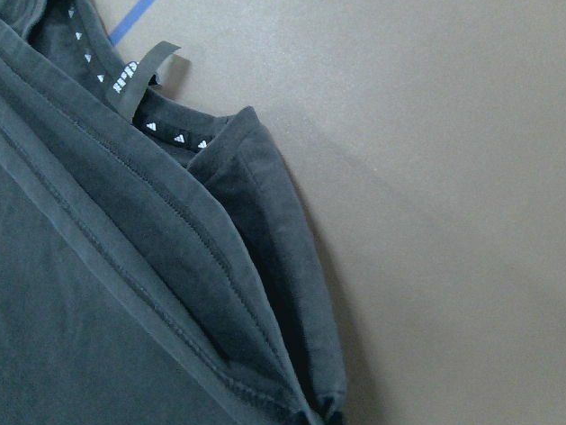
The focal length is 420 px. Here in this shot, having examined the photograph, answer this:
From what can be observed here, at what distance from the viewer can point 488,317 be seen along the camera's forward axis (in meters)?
0.188

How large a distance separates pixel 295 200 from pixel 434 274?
0.076m

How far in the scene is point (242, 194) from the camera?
0.222 m

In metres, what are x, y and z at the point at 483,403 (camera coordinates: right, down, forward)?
(0.088, 0.084, 0.183)

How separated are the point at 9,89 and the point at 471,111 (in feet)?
0.940

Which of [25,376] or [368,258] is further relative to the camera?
[25,376]

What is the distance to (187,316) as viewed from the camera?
21.5 cm

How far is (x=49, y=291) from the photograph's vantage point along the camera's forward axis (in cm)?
25.7

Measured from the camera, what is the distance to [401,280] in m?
0.201

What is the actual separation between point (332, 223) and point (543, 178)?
0.100m

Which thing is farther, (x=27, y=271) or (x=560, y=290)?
(x=27, y=271)

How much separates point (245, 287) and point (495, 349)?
0.382 feet

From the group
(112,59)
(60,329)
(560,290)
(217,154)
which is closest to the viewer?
(560,290)

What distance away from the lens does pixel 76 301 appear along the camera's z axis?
24.9cm

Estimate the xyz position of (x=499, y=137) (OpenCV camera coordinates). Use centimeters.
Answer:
(10.4, -3.6, 19.9)

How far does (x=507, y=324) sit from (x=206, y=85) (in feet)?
0.672

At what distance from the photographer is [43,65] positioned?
27.4 centimetres

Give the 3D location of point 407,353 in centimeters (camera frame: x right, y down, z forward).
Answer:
(5.8, 6.6, 19.5)

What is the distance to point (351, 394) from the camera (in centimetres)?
19.9

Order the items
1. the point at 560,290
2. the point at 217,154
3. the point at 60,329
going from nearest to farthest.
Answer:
the point at 560,290 → the point at 217,154 → the point at 60,329

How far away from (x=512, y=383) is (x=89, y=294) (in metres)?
0.226

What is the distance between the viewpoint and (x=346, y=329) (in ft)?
0.672

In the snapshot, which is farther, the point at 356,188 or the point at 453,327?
the point at 356,188
